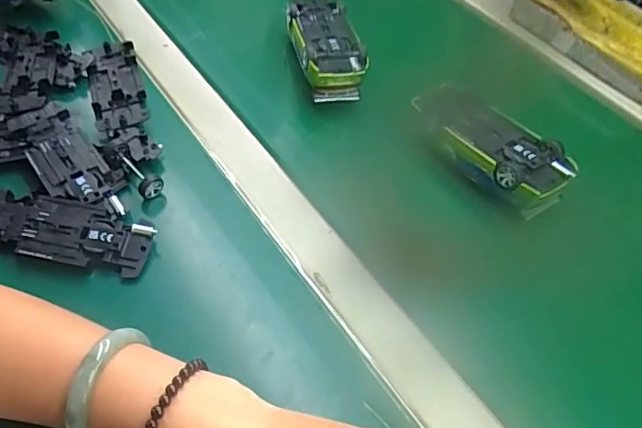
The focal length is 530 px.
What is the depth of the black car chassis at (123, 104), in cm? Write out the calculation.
Edges: (104, 43), (138, 167)
Real size ≈ 11.2 cm
Apparent size = √((138 - 104)² + (167 - 43)²) = 129 px
Depth = focal length × real size / apparent size = 530 × 11.2 / 129 = 46.0 cm
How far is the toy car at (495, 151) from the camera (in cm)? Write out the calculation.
Edges: (417, 97), (562, 193)
Real size ≈ 13.6 cm
Apparent size = √((562 - 417)² + (193 - 97)²) = 174 px
Depth = focal length × real size / apparent size = 530 × 13.6 / 174 = 41.4 cm
